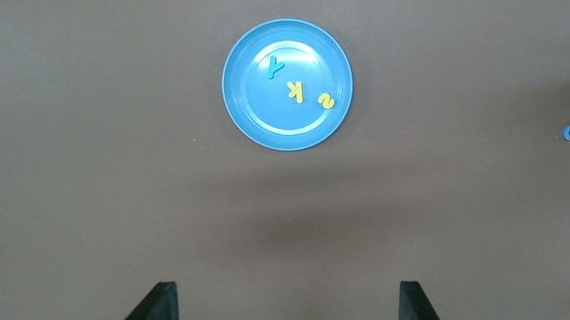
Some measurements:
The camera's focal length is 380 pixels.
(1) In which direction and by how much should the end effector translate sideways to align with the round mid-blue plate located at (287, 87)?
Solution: Left 1.2in
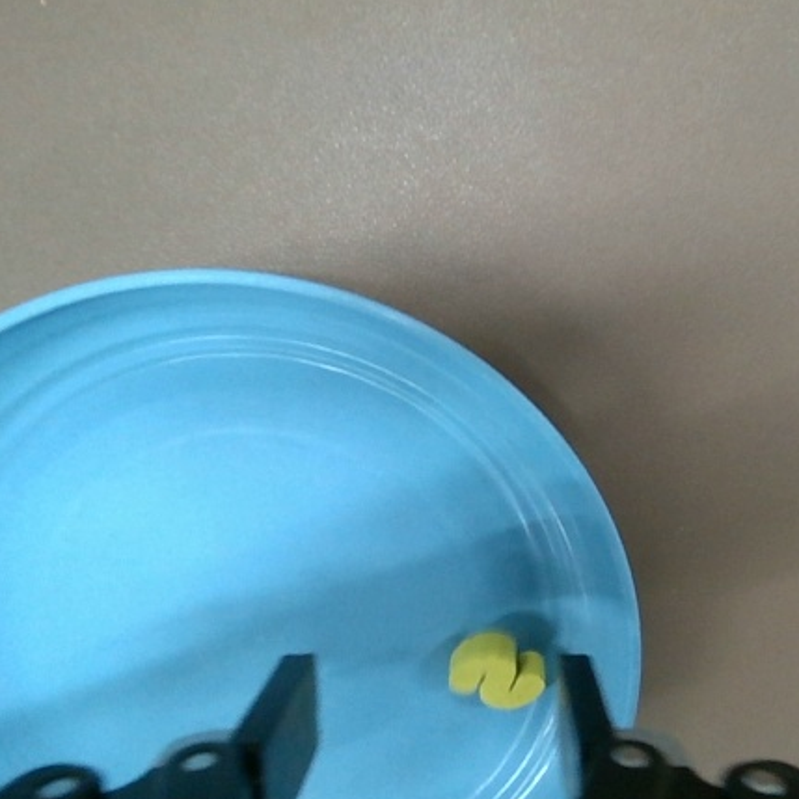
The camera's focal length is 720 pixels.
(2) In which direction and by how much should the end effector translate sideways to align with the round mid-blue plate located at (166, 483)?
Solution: Left 2.6in
